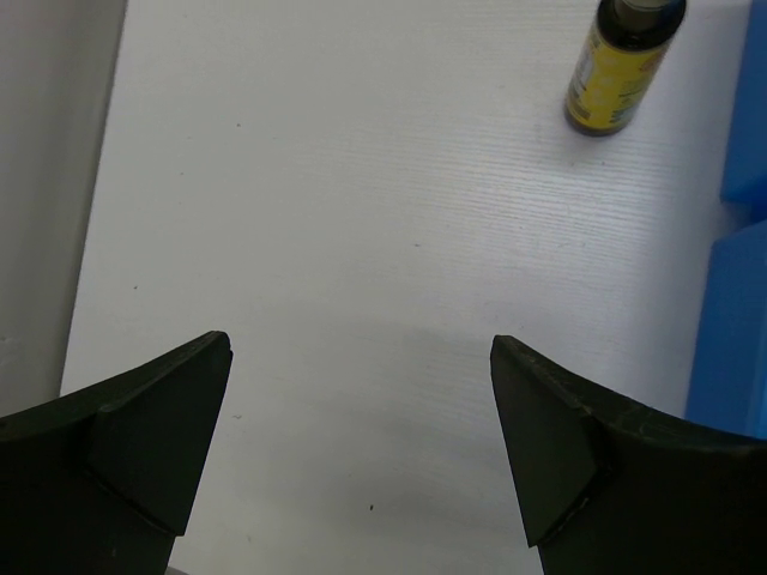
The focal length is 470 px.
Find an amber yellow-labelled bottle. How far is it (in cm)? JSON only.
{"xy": [632, 32], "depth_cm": 20.4}
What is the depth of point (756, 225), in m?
0.23
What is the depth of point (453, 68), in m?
0.34
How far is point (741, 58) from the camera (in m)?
0.29
